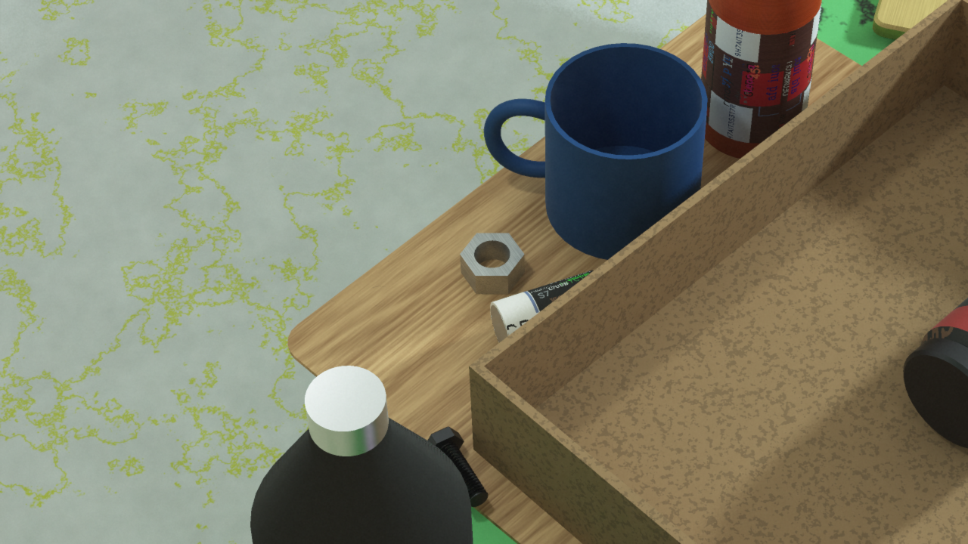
### How far does the nut seen at (489, 251) lie from the point of view of this shot?
1198 mm.

### distance from camera to the spot at pixel (643, 403)?
The depth is 1132 mm.

### closest to cam between the spot at pixel (104, 13) and the mug seen at (615, 120)?
Should be the mug seen at (615, 120).

### From this vantage point, how far off is the bolt seen at (453, 451)?
1101 mm from the camera.

